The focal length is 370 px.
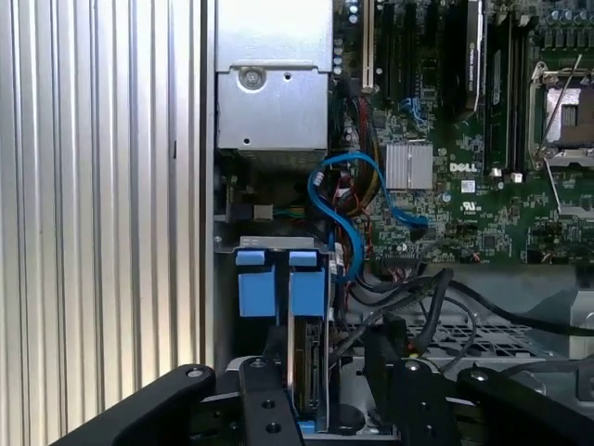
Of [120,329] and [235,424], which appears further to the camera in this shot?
[120,329]

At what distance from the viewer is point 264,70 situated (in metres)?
0.207

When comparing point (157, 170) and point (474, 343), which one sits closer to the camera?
point (474, 343)

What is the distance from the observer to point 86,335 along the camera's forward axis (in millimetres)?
374

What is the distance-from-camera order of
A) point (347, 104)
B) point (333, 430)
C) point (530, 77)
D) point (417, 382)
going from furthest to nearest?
point (530, 77) → point (347, 104) → point (333, 430) → point (417, 382)

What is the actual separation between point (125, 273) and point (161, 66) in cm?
21.4

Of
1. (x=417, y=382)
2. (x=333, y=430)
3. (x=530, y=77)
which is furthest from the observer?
(x=530, y=77)

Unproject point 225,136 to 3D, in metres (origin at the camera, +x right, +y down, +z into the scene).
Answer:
(-0.040, -0.052, 0.208)

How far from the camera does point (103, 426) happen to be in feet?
0.256

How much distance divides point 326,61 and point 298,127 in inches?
1.57

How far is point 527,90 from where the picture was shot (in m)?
0.349

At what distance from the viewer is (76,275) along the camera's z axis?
0.374m

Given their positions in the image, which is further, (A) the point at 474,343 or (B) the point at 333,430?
(A) the point at 474,343

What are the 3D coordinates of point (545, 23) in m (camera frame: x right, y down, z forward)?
(0.237, -0.195, 0.347)

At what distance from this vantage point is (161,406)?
3.37 inches

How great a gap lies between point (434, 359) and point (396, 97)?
0.773 ft

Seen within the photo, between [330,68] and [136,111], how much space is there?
0.807 ft

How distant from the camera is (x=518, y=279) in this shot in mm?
370

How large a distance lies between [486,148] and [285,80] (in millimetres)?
235

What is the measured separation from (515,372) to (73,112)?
450 millimetres

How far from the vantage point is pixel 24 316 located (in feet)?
1.238

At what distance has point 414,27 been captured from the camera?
34.5 cm

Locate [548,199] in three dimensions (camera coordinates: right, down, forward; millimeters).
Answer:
(246, -28, 356)
